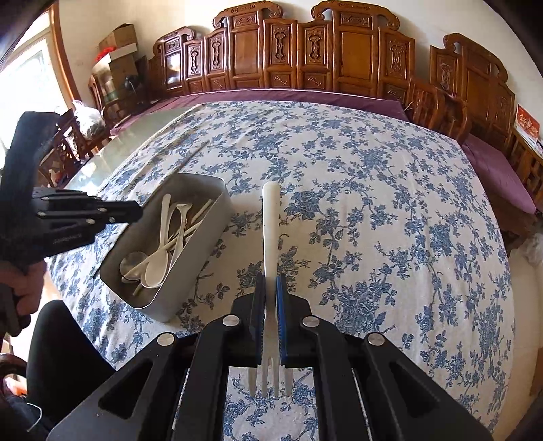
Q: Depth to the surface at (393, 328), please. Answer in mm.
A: 189 mm
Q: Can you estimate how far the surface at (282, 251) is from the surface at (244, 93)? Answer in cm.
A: 121.9 cm
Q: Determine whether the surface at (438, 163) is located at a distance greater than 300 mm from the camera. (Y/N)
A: Y
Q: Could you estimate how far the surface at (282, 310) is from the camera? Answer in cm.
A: 8.9 cm
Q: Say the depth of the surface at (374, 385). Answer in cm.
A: 4.9 cm
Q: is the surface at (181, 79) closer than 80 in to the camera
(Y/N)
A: Y
